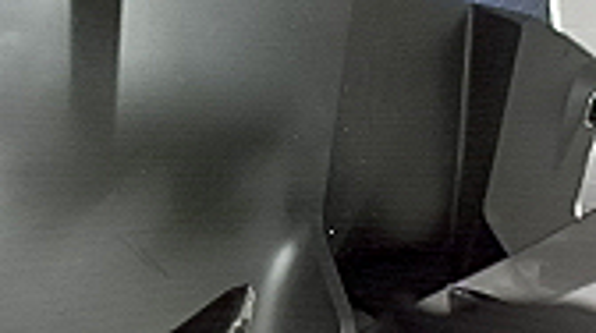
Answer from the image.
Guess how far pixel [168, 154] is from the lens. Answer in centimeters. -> approx. 15.4 cm
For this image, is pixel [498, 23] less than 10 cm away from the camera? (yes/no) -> no
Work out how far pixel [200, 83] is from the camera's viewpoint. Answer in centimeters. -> approx. 15.5 cm
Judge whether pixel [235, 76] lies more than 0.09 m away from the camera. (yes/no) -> yes
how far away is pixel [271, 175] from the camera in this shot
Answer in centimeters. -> approx. 18.3 cm
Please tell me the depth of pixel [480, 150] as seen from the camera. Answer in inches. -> approx. 11.9 in
